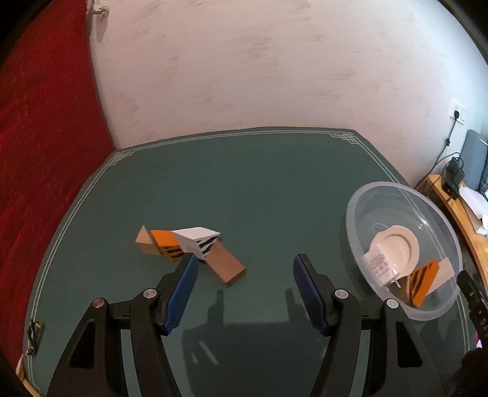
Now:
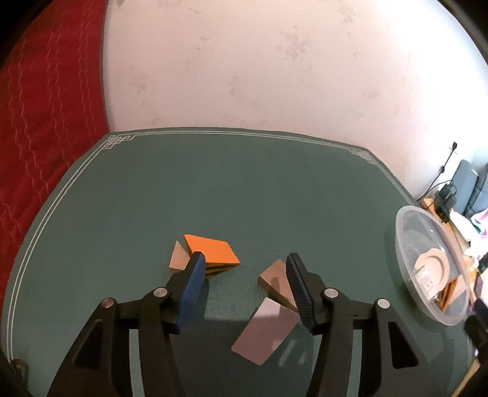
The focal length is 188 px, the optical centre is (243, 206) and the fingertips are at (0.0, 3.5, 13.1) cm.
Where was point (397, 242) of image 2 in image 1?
[347, 221]
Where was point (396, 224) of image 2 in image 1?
[350, 202]
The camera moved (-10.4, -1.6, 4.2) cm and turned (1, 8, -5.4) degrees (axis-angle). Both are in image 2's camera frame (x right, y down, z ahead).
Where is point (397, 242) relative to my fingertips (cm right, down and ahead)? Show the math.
Match in image 1: (347, 221)
Lens distortion: too large to triangulate
Depth ≈ 17.7 cm
Right of the camera ≈ 19.6 cm
Down from the camera ≈ 4.6 cm
Offset = (right, down, depth) - fingertips = (19.6, 4.6, 17.7) - (0.0, 3.5, 13.1) = (19.6, 1.1, 4.6) cm
Between the fingers? no
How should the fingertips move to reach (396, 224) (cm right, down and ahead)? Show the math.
Match in image 1: (350, 202)
Lens distortion: too large to triangulate
Depth ≈ 19.7 cm
Right of the camera ≈ 21.2 cm
Down from the camera ≈ 2.5 cm
Offset = (right, down, depth) - fingertips = (21.2, 2.5, 19.7) - (0.0, 3.5, 13.1) = (21.2, -1.0, 6.6) cm
Between the fingers? no
